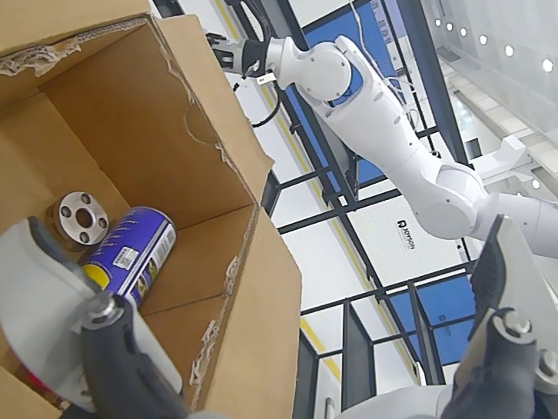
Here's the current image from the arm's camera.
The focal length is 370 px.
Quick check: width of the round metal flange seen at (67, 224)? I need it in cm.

~5.3 cm

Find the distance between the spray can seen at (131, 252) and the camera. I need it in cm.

~34.5 cm

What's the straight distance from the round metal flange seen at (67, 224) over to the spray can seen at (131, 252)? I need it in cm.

~6.3 cm

